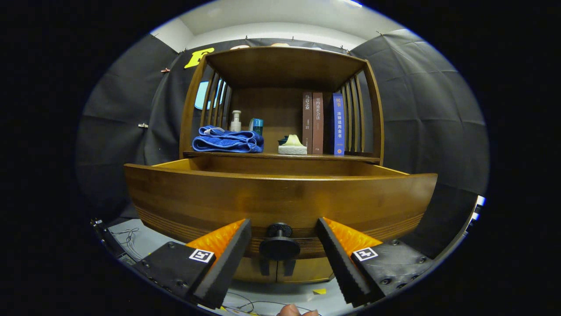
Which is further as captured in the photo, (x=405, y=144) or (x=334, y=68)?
(x=405, y=144)

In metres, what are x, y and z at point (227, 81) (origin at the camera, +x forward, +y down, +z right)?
(0.503, -0.421, -0.251)

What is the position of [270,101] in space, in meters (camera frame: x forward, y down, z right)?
(0.621, -0.342, -0.066)

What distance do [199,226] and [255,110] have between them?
2.020 feet

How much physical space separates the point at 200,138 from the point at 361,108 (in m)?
0.500

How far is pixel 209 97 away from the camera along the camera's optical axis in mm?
429

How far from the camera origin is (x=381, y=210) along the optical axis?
0.146 meters

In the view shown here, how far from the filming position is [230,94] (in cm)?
59.0

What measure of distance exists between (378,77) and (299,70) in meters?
0.832

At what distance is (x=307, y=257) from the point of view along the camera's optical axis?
0.477 feet

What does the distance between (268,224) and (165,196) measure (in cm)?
14.0

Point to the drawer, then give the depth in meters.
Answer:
(280, 198), 0.138 meters

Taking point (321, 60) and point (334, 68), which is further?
point (334, 68)

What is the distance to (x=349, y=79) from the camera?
17.27 inches

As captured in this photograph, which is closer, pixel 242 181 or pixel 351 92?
pixel 242 181

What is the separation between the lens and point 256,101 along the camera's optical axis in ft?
2.033

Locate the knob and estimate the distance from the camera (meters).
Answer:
(279, 245), 0.108 meters

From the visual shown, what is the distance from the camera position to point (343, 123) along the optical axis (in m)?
0.463

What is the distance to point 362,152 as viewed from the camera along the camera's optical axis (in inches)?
16.23
